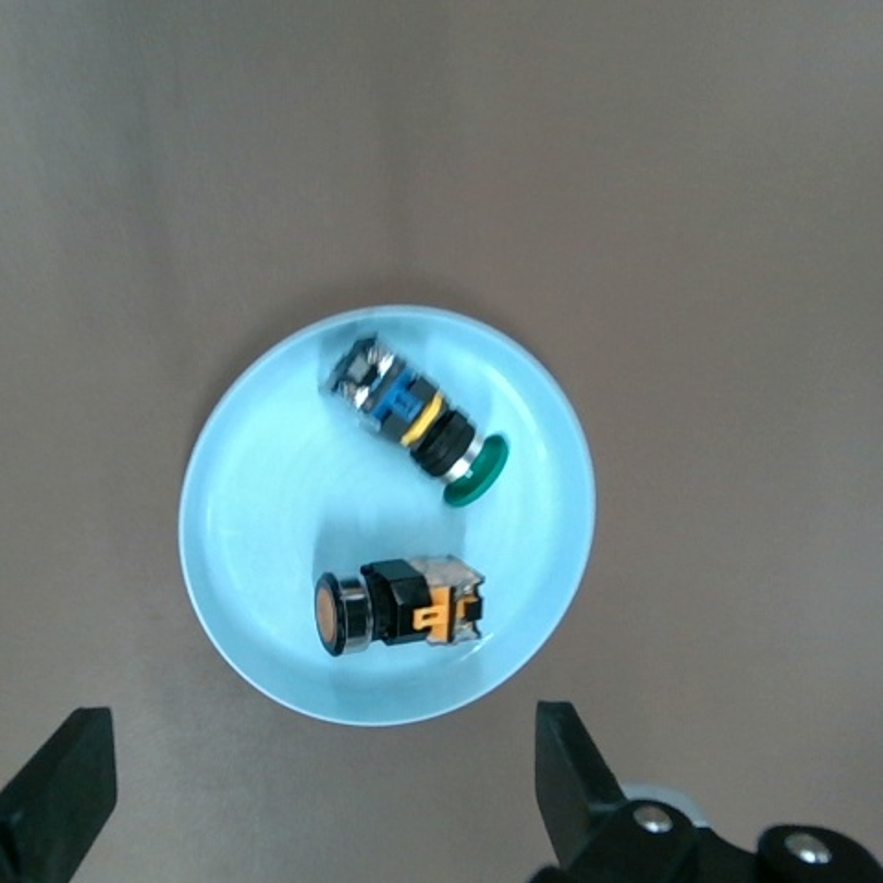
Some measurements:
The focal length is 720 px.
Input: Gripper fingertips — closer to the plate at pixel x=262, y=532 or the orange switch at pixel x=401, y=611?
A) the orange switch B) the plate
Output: A
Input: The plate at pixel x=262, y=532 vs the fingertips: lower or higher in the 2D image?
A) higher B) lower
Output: A
